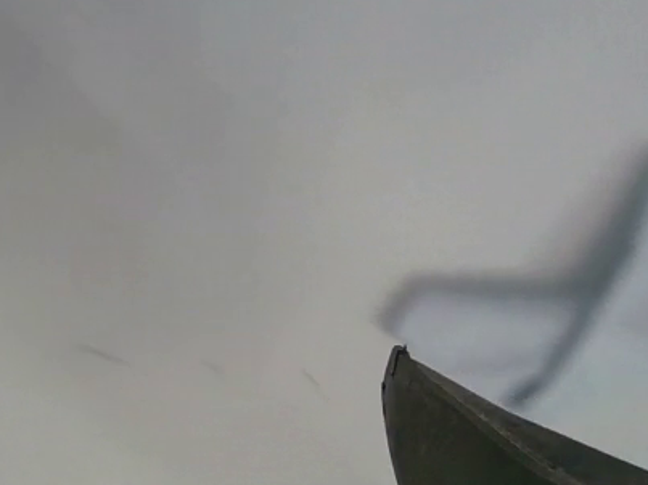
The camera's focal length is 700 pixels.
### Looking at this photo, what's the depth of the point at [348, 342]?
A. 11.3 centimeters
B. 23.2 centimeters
B.

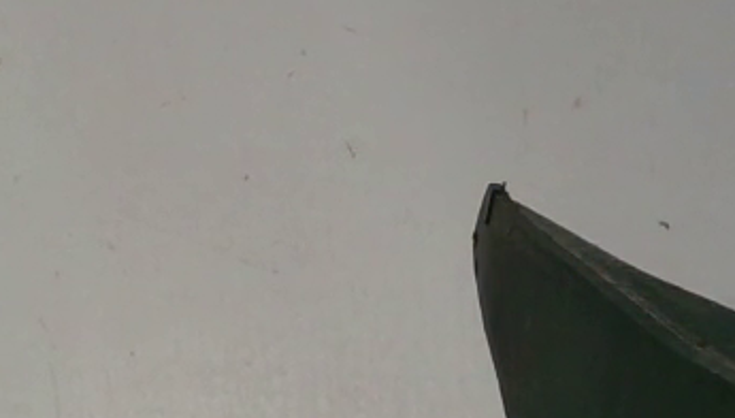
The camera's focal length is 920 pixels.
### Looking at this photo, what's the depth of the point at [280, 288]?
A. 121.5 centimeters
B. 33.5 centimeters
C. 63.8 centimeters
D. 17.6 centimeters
B.

